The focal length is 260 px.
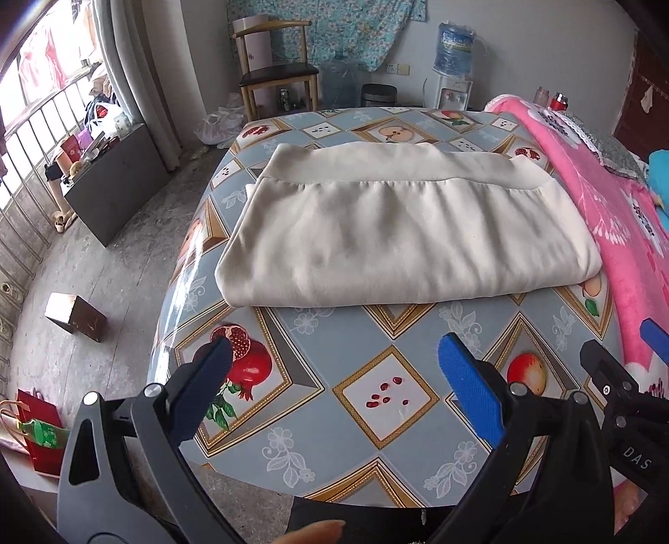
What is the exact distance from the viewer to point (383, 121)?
0.479 meters

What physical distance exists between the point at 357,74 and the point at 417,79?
18.91 inches

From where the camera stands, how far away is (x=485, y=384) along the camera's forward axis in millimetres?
69

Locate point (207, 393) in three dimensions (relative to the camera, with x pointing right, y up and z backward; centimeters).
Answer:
(-4.9, -4.9, -8.1)

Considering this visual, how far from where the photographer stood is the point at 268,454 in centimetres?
16.8

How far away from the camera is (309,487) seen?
0.500 ft

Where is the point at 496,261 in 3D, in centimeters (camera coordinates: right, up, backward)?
(16.5, 0.5, -22.7)

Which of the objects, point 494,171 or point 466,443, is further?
point 494,171

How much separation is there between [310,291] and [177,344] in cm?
15.7

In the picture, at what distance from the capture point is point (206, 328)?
23.6 cm

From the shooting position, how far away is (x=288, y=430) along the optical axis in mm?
180

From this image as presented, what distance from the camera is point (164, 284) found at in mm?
834

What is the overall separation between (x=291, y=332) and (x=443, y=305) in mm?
151

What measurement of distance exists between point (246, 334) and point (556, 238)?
0.397 meters

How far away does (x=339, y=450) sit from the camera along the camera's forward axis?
0.556ft

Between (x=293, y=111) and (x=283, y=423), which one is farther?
(x=293, y=111)

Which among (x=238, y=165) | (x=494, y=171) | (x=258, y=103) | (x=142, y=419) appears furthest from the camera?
(x=258, y=103)

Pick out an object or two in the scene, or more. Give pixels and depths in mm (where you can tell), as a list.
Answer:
- water dispenser (454, 63)
- concrete floor (104, 260)
- brown box (75, 316)
- fruit-patterned tablecloth (389, 398): 192 mm
- cream garment (402, 234): 262 mm
- small dark bin (379, 95): 1341 mm
